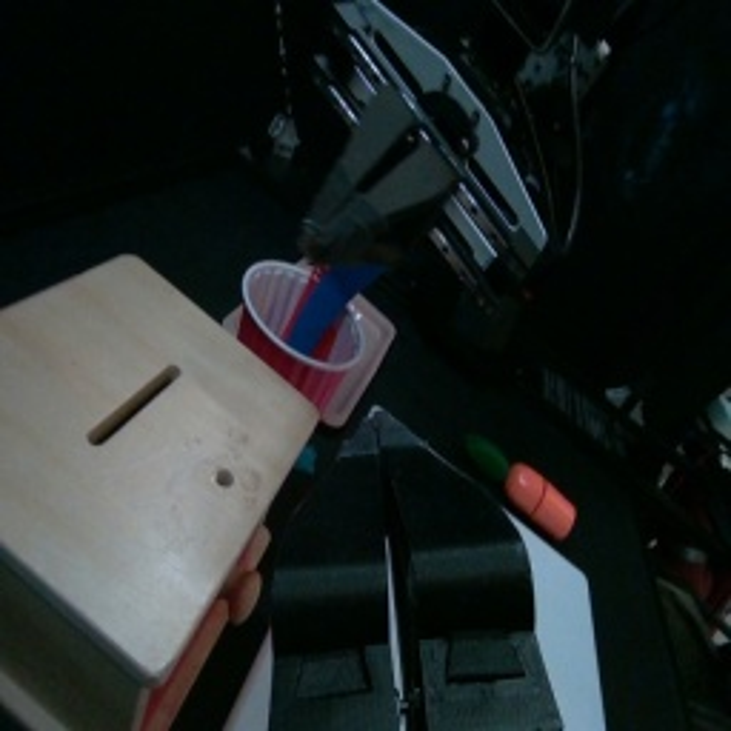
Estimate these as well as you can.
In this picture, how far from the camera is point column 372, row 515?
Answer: 9 centimetres
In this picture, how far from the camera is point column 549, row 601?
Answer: 7 centimetres
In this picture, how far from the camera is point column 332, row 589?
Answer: 7 centimetres
